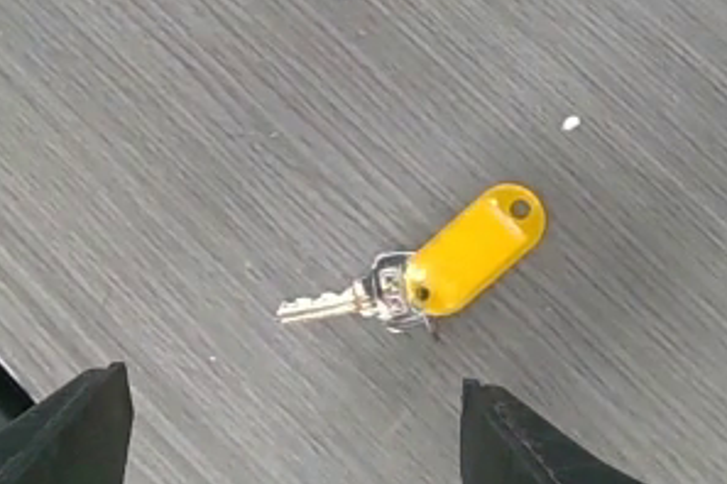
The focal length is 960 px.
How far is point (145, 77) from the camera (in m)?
0.315
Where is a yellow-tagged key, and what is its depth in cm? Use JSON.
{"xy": [485, 240], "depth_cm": 28.6}
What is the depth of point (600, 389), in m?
0.288
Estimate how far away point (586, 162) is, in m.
0.285
